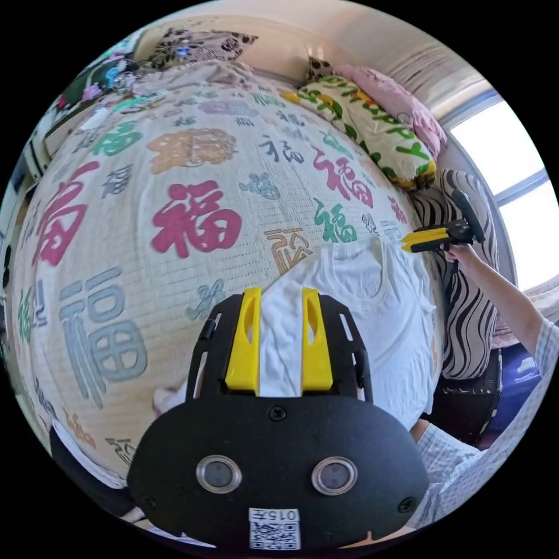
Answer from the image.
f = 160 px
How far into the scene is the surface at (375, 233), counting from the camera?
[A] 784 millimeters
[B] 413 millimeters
B
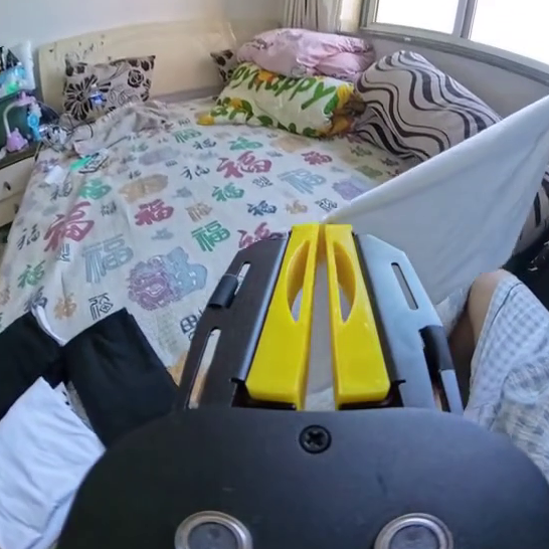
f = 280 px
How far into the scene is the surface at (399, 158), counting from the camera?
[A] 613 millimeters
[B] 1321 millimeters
B
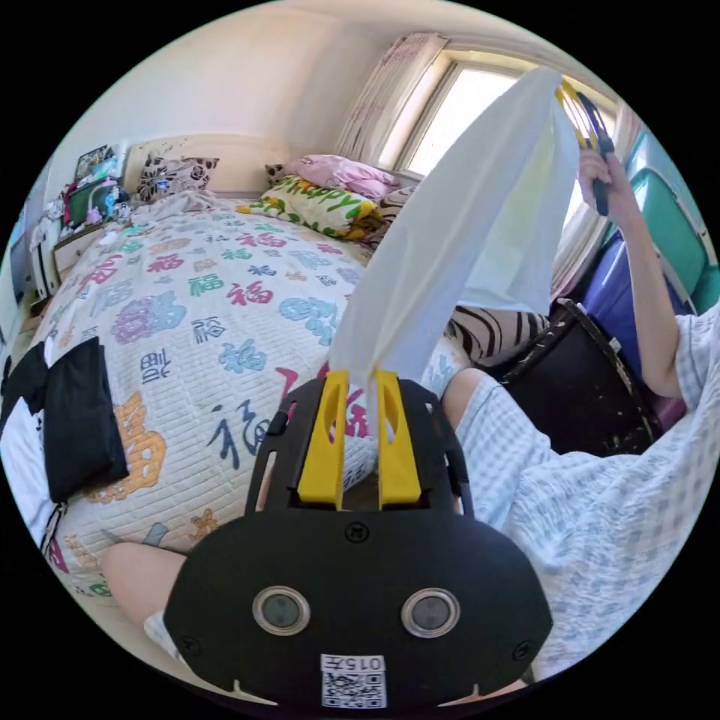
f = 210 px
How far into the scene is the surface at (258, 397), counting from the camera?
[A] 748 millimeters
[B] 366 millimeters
B
